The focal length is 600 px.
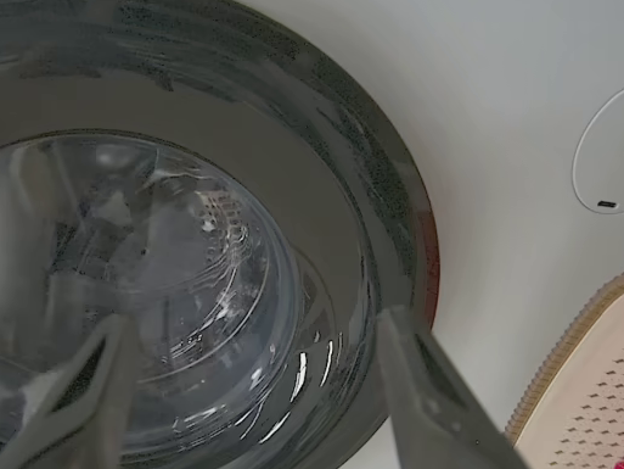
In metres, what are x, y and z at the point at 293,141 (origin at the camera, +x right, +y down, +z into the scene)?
(-0.009, -0.048, 0.311)

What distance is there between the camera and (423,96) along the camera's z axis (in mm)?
341

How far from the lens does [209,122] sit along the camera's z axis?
0.294 metres

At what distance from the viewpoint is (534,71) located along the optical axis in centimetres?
35.0

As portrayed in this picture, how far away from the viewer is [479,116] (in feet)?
1.166

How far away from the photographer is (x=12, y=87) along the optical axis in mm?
262

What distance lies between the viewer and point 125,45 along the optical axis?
0.263m

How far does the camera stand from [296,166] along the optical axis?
318 millimetres

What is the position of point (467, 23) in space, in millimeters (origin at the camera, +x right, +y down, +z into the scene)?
(83, -113, 327)

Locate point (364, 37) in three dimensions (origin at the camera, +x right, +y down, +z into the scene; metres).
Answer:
(0.028, -0.103, 0.316)

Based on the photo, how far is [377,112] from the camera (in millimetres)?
308

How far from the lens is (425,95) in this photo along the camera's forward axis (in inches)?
13.41
